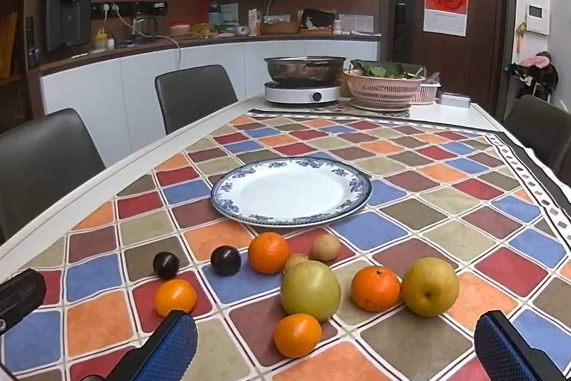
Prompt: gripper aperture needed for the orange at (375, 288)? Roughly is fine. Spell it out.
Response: Four centimetres

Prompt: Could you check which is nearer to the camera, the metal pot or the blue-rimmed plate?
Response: The blue-rimmed plate

